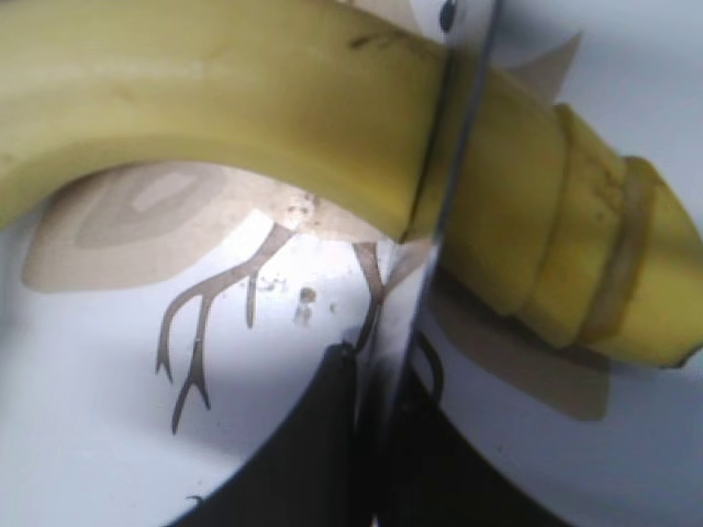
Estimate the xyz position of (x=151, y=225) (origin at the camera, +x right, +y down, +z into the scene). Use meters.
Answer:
(-0.039, -0.004, 0.104)

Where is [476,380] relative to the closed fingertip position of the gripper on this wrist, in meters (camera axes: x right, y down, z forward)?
(0.021, -0.006, -0.014)

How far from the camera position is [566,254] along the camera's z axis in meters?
0.080

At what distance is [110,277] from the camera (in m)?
0.106

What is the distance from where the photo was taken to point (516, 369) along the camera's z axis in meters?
0.106

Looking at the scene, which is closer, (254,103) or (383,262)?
(254,103)

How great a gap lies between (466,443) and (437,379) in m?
0.026

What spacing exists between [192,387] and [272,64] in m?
0.068

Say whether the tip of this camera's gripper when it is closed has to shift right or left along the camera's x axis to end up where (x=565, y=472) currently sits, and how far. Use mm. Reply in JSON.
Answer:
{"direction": "right", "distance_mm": 40}

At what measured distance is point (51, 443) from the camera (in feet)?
0.370

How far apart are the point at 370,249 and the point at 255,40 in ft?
0.146

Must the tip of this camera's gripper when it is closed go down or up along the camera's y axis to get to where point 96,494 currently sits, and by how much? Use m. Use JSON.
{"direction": "down", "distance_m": 0.020}

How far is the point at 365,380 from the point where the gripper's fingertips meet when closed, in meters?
0.017

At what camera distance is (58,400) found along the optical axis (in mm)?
111

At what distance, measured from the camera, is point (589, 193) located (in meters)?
0.079

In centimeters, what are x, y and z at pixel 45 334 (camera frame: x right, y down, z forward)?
(-6.2, 1.8, 10.9)

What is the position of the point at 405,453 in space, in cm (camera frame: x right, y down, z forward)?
(0.7, 3.0, 7.8)

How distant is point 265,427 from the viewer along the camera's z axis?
0.360ft

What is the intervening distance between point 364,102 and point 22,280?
0.079 metres

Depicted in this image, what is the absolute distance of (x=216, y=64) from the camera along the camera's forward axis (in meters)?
0.072

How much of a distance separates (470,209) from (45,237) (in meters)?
0.081

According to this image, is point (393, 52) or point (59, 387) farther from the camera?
point (59, 387)

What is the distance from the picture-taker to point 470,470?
0.240 feet
